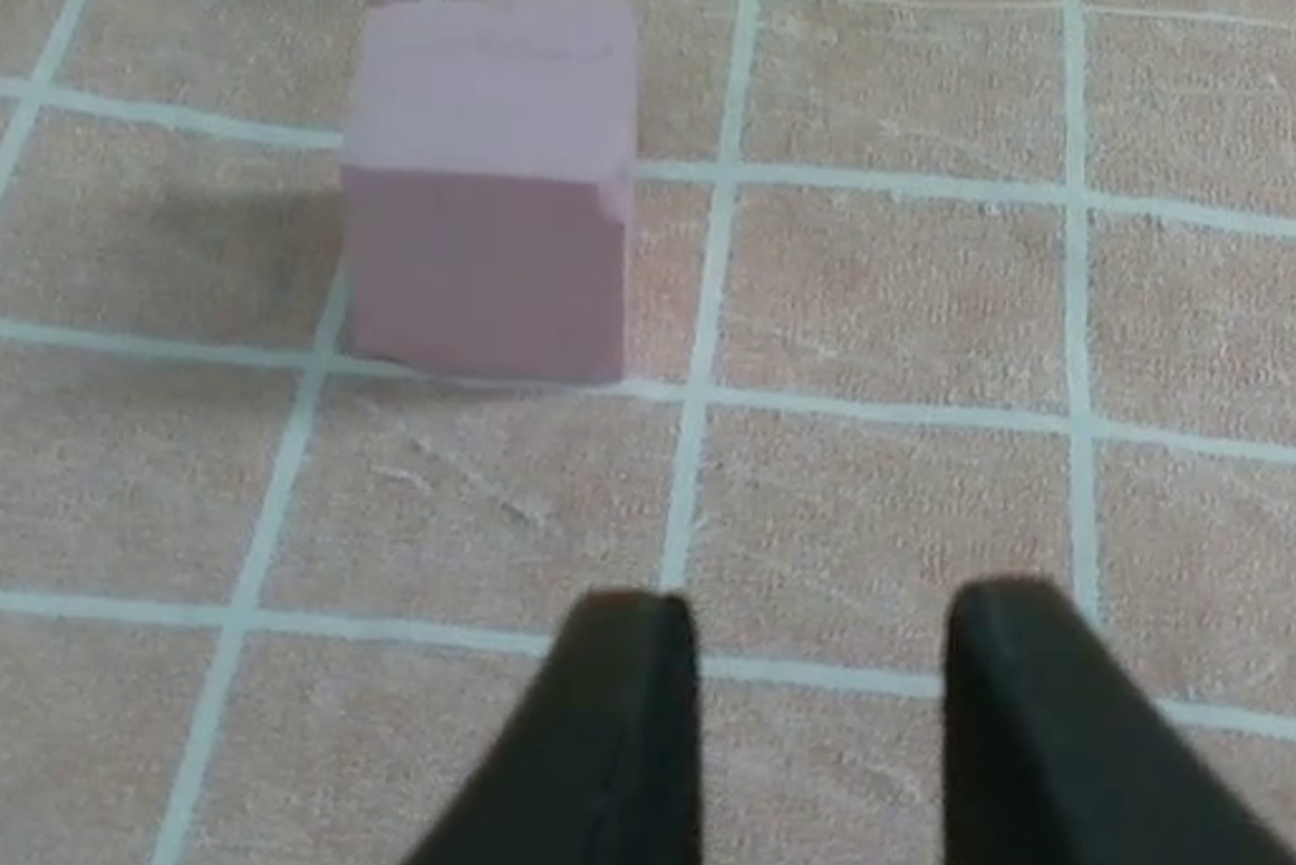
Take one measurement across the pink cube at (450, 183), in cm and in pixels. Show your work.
Physical size ≈ 3.4 cm
Edges: (340, 177), (632, 193)
Apparent size = √((632 - 340)² + (193 - 177)²) = 292 px
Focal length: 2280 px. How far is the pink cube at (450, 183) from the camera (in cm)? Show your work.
Depth = focal length · physical size / apparent size = 2280 · 3.4 / 292 = 26.5 cm
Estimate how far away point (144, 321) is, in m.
0.29
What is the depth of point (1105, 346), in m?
0.29
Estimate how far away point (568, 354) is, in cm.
28.1
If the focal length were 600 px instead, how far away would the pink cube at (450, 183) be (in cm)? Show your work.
Depth = focal length · physical size / apparent size = 600 · 3.4 / 292 = 7.0 cm
